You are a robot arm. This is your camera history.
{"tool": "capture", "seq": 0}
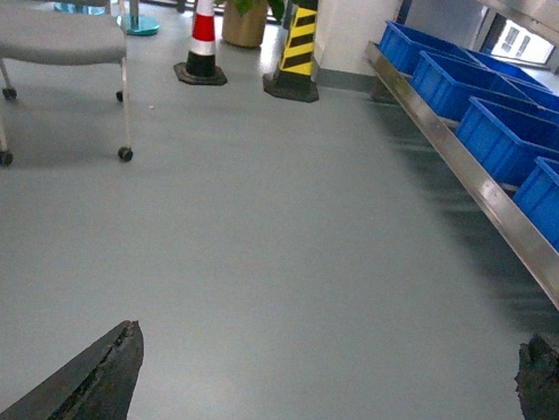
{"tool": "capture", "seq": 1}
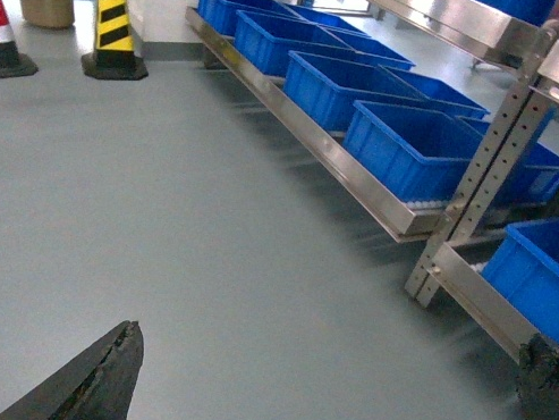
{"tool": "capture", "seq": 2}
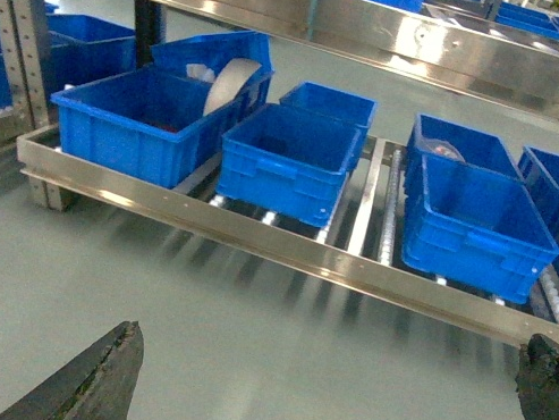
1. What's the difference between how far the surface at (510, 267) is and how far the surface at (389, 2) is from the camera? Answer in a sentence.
Depth difference is 0.8 ft.
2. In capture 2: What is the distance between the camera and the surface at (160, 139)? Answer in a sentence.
That's 3.6 ft.
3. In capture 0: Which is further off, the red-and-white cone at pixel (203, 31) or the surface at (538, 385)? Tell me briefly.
The red-and-white cone at pixel (203, 31), I'd say.
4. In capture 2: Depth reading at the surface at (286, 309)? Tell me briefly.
Roughly 4.7 ft from the viewpoint.
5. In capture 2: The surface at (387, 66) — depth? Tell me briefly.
Approximately 2.7 ft.
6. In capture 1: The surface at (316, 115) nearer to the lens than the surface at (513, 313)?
No
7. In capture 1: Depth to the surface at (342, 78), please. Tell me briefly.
6.5 ft or so.
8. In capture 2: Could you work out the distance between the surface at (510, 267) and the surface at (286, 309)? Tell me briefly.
approx 2.2 ft
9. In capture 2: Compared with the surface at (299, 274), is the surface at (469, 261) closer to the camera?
Yes
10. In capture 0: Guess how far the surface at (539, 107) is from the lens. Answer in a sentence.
I'd say 6.8 ft.
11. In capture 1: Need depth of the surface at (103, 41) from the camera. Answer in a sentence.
The depth is 8.2 ft.
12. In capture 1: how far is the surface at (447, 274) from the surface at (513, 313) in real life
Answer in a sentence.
It comes to 0.7 ft.
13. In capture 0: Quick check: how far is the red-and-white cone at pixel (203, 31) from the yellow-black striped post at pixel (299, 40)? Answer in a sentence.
That's roughly 1.8 ft.
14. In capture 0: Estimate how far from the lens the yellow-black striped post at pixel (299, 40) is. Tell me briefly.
About 8.7 ft from the camera.
